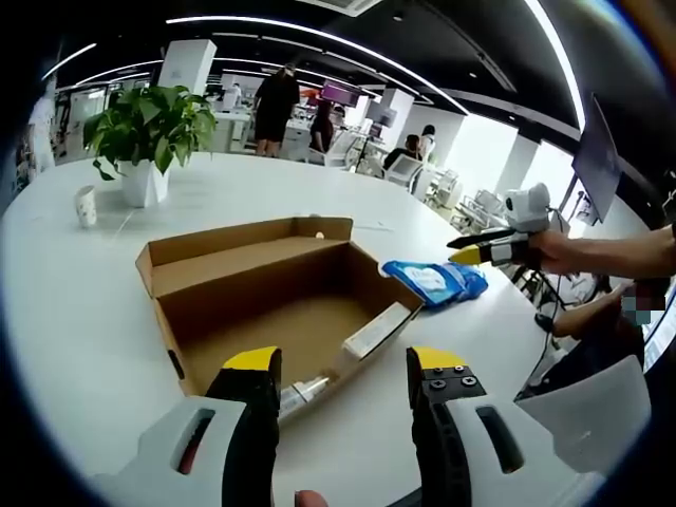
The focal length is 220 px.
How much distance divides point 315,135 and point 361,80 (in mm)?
5017

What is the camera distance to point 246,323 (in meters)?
0.267

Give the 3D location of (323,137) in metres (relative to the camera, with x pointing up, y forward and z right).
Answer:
(1.479, 2.636, -0.292)

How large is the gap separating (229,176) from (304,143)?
2.548 m

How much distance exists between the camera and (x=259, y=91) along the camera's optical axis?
6.726 feet

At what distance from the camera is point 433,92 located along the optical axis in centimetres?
456.6

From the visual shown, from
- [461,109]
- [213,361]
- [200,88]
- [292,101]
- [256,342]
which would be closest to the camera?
[213,361]

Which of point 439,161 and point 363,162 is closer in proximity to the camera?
point 363,162

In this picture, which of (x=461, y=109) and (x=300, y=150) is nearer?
(x=300, y=150)

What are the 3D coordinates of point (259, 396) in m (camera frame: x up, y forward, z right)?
(-0.052, 0.062, -0.031)

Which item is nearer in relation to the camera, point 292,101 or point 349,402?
point 349,402

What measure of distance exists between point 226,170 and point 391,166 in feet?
8.171

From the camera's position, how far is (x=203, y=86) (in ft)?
11.108

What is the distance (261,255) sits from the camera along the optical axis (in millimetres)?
295

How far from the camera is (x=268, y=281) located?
269mm

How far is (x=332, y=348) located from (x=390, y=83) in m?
7.217

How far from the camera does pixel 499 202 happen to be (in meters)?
3.502

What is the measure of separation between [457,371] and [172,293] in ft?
0.786

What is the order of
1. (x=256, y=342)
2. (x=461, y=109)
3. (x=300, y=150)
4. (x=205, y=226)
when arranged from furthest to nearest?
(x=461, y=109) → (x=300, y=150) → (x=205, y=226) → (x=256, y=342)

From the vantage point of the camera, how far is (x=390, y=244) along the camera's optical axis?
0.594m

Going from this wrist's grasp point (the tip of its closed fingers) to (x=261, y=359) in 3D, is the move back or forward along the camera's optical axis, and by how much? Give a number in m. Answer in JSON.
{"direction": "back", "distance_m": 0.037}

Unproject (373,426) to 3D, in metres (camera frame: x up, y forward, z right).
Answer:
(-0.208, 0.202, 0.032)

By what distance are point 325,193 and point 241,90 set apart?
5949mm

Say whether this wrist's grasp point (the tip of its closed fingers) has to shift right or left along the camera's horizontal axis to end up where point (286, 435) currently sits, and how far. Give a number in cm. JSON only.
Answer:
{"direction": "left", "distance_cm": 6.0}

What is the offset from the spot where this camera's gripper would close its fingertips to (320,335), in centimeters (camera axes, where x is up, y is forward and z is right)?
(-6.7, 16.9, -3.3)

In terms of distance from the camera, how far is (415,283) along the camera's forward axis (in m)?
0.408

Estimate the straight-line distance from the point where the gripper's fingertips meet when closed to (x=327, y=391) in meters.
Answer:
0.148
